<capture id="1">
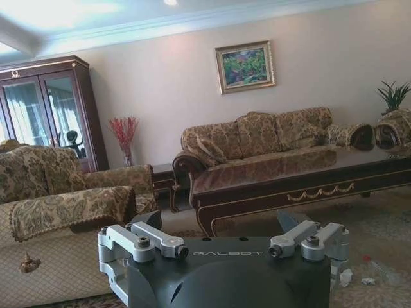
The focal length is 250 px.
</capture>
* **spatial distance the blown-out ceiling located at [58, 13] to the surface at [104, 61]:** 0.75 m.
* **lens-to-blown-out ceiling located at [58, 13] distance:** 2.94 m.
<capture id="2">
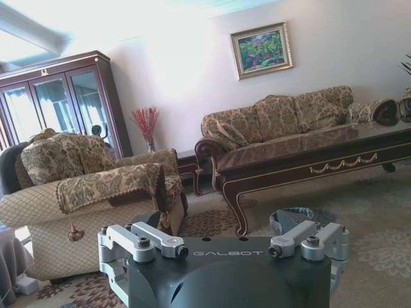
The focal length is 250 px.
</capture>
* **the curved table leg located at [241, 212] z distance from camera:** 1.79 m.
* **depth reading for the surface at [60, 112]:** 3.43 m.
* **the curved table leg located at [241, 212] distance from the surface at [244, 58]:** 2.58 m.
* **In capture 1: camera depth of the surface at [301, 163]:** 1.99 m.
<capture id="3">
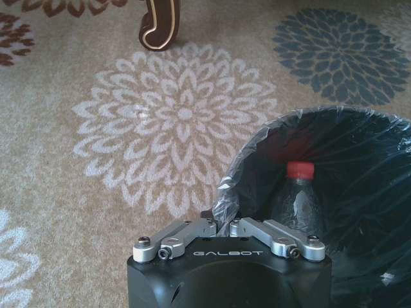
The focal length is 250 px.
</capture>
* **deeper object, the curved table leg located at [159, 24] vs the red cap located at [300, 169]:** The curved table leg.
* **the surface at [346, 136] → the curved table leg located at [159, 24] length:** 0.49 m.
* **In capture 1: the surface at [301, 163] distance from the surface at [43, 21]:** 3.42 m.
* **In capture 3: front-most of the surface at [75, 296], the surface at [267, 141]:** The surface at [267, 141].
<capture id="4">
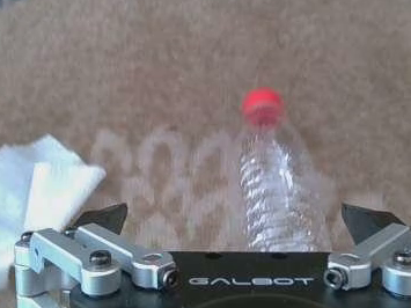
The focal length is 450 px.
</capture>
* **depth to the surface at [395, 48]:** 0.47 m.
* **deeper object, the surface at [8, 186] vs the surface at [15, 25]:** The surface at [15, 25].
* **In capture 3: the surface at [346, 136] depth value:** 0.23 m.
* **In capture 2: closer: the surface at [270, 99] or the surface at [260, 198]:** The surface at [260, 198].
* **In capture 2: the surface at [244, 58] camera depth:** 3.61 m.
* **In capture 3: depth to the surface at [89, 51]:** 0.61 m.
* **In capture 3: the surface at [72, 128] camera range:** 0.51 m.
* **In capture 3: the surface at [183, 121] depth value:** 0.54 m.
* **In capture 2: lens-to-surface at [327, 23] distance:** 3.52 m.
